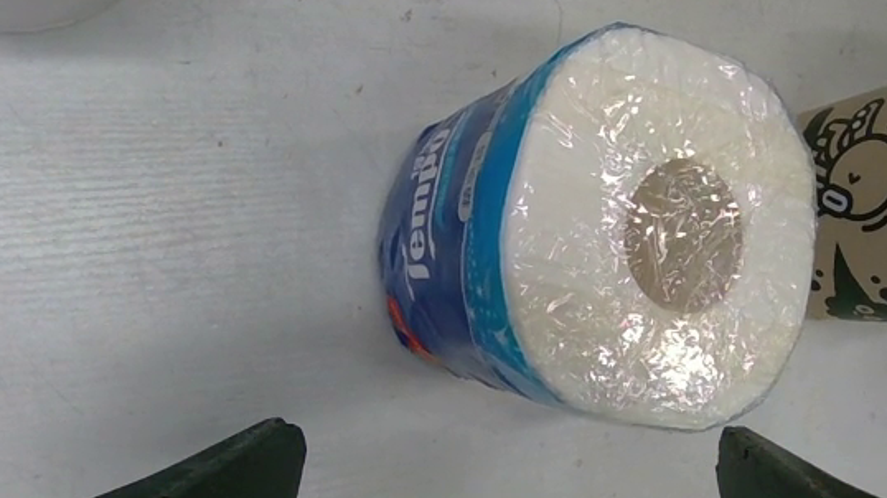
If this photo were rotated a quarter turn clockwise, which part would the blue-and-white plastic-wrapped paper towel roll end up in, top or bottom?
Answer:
bottom
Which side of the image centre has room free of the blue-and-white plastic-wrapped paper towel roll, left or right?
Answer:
left
